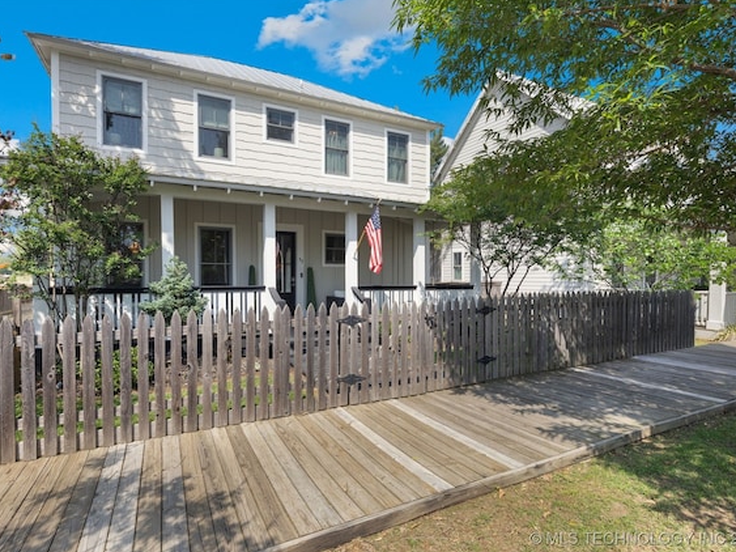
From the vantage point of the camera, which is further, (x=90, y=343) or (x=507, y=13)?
(x=90, y=343)

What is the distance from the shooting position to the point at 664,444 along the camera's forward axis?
13.7 ft

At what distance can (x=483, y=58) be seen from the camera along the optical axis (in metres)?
3.62

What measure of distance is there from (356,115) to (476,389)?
8381 mm

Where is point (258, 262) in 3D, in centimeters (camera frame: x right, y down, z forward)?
(-293, -36, 1071)

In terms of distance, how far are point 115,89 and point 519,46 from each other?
860 cm

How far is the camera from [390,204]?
32.6ft

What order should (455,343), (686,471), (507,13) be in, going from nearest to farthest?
(507,13) < (686,471) < (455,343)

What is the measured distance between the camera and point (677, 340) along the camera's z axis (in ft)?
29.7

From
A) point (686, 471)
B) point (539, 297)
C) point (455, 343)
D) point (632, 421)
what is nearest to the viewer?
point (686, 471)

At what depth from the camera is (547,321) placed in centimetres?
689

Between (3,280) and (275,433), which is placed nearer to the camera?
(275,433)

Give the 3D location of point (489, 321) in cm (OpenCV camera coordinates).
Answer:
(182, 68, 623)

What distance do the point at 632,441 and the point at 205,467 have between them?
160 inches

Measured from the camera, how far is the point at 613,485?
333 centimetres

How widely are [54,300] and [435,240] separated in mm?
8128

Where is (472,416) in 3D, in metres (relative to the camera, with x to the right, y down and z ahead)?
(1.18, 1.60, 4.69)

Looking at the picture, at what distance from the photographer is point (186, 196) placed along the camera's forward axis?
8152 mm

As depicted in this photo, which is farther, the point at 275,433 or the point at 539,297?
the point at 539,297

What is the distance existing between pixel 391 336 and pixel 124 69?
810cm

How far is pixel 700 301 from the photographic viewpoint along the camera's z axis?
1323 centimetres

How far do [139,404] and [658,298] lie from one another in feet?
31.3

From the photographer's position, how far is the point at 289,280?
36.7 feet
